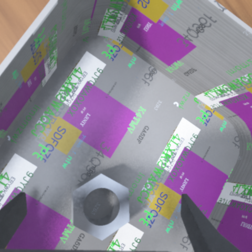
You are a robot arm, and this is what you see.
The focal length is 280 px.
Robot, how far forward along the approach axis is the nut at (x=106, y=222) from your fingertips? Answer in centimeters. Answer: Around 2 cm to go.
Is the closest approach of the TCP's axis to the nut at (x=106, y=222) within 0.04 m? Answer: Yes.
